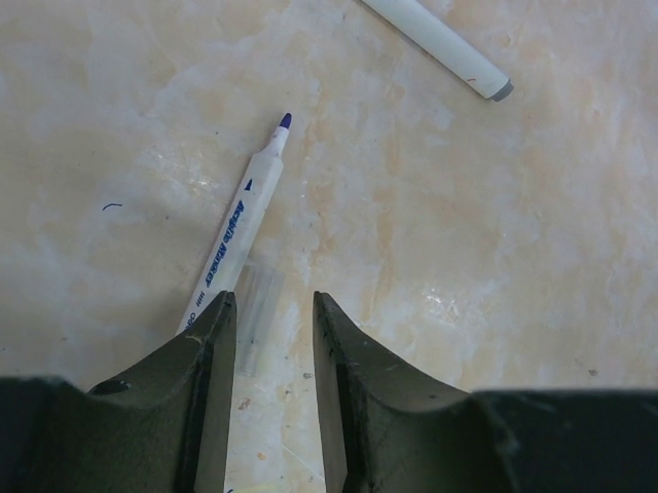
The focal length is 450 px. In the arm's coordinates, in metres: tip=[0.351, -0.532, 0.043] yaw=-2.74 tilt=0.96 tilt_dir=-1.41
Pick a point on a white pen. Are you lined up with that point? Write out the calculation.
White pen: at (244, 216)
Spot straight below the gripper: (253, 299)
Offset right in the image ≈ -0.006 m
Offset up in the image ≈ 0.031 m
Image right, in the arm's axes = (cos(yaw), sin(yaw)) = (cos(-2.74), sin(-2.74)) = (-0.920, -0.391)
Image up, in the arm's axes = (-sin(yaw), cos(yaw)) = (0.391, -0.920)
Move = offset right × image right + offset up × image up = -0.006 × (-0.920, -0.391) + 0.031 × (0.391, -0.920) = (0.018, -0.026) m
Target = tip + move = (0.351, -0.532) + (0.018, -0.026) = (0.369, -0.558) m
Distance to move = √(0.018² + (-0.026)²) = 0.032 m
Lined up (within 0.02 m)? 0.032 ≥ 0.02, so no
